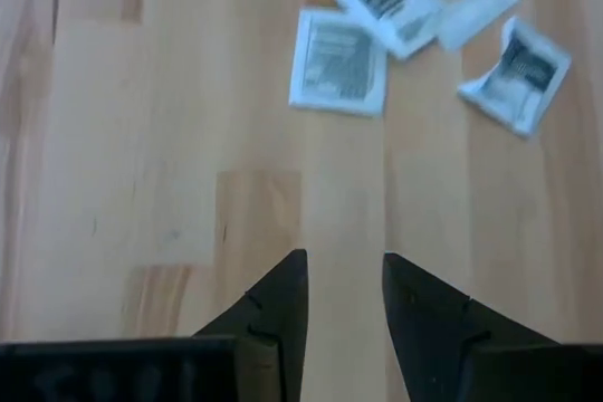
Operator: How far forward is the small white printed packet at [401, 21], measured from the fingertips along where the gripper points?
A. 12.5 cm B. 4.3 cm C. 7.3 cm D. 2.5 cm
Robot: A
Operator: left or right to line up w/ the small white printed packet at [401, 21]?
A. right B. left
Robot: A
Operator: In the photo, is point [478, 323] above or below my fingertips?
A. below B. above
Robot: A
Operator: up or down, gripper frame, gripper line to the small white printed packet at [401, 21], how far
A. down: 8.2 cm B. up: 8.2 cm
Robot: B
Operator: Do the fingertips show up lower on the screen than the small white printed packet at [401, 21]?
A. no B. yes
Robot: B
